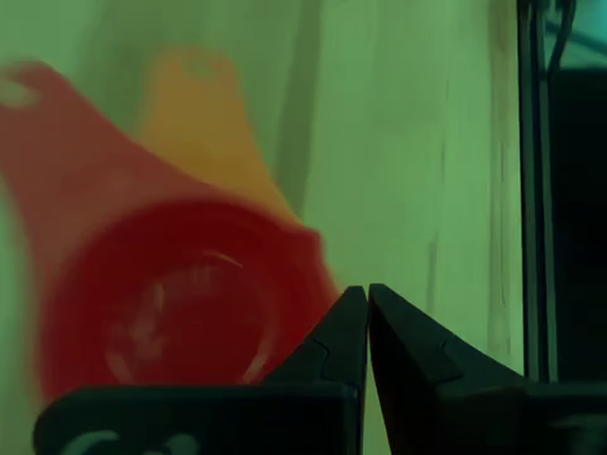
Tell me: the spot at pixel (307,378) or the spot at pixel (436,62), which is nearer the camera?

the spot at pixel (307,378)

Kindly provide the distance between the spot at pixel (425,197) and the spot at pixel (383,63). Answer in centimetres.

approximately 9.0 cm

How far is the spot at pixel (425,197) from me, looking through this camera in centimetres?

approximately 24.2 cm

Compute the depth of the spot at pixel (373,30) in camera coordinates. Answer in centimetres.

approximately 26.1 cm

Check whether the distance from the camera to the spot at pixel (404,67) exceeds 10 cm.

yes

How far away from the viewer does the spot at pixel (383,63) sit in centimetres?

approximately 25.6 cm

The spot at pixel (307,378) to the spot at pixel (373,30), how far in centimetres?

approximately 25.3 cm

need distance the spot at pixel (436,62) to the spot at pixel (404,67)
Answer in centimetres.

approximately 2.7 cm

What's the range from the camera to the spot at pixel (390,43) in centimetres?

approximately 26.1 cm

